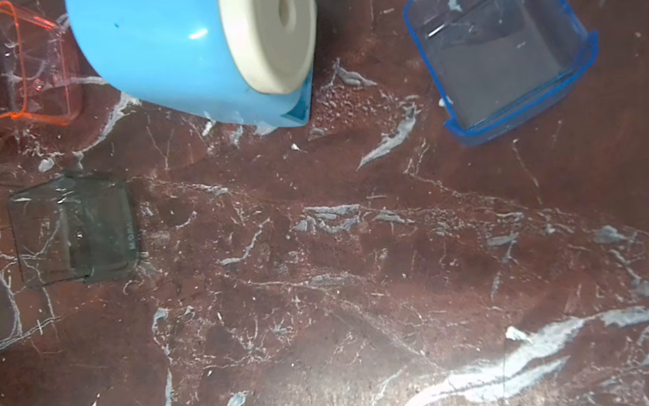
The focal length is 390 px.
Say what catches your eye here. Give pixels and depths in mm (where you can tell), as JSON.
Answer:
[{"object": "dark clear tray", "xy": [74, 227]}, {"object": "clear blue tray", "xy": [499, 38]}, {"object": "red tray", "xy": [13, 62], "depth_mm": 276}, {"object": "blue sharpener", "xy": [183, 7], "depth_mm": 124}]

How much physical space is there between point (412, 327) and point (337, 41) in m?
0.13

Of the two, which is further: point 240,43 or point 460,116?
point 460,116

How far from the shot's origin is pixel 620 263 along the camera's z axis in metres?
0.15

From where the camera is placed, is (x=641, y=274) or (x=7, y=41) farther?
(x=7, y=41)

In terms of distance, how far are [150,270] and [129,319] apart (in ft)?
0.11

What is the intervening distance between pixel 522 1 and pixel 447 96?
47mm

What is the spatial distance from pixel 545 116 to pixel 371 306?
0.11 metres

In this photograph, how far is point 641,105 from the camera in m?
0.14

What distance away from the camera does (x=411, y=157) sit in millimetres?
181

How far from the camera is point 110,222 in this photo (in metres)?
0.24

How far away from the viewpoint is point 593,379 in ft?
0.50

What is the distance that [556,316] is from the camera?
0.16m

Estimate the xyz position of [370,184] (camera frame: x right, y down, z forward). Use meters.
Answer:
(0.023, -0.008, 0.188)

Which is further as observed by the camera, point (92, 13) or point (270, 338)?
point (270, 338)

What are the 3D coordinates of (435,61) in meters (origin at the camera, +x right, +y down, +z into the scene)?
(0.050, -0.059, 0.175)

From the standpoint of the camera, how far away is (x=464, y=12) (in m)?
0.17

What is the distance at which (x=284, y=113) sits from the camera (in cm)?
16.7
